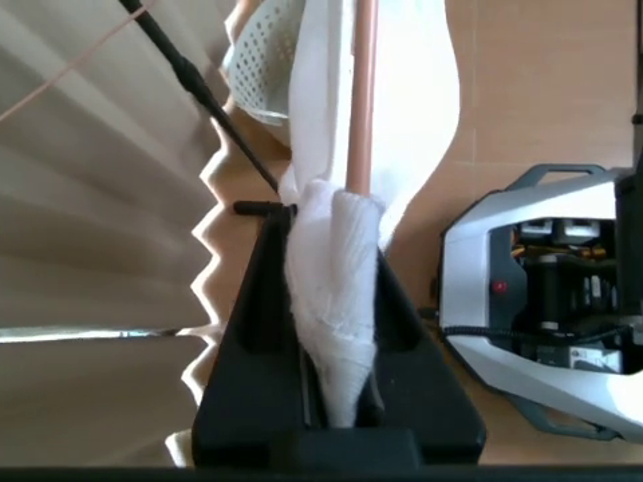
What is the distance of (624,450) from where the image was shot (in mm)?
1187

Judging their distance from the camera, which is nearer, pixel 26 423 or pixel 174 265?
pixel 26 423

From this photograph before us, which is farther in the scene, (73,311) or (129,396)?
(129,396)

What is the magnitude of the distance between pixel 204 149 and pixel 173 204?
0.298 metres

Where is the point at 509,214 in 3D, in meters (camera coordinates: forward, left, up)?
(1.063, -0.434, 0.062)

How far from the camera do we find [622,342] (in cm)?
101.9

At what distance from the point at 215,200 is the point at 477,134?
0.838 metres

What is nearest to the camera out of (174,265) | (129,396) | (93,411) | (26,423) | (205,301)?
(26,423)

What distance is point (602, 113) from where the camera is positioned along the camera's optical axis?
132.7 cm

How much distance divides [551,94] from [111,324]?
1.361 m

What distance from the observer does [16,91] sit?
0.612 metres

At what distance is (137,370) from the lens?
1021 millimetres

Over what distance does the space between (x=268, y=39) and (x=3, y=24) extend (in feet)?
2.746

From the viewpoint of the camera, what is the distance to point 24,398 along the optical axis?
0.673 meters

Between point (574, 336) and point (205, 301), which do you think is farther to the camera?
point (205, 301)

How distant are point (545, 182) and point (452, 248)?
28.1 centimetres

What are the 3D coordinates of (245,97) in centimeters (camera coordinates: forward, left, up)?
(127.1, 22.6, 42.6)

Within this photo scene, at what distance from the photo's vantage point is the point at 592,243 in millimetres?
1089

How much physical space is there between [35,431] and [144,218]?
50.4cm

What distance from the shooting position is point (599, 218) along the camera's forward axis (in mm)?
1063

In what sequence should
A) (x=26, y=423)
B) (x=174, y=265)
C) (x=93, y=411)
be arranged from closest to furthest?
(x=26, y=423)
(x=93, y=411)
(x=174, y=265)

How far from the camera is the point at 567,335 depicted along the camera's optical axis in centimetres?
103.0

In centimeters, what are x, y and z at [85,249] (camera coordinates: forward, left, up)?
(82.3, 47.0, -1.7)
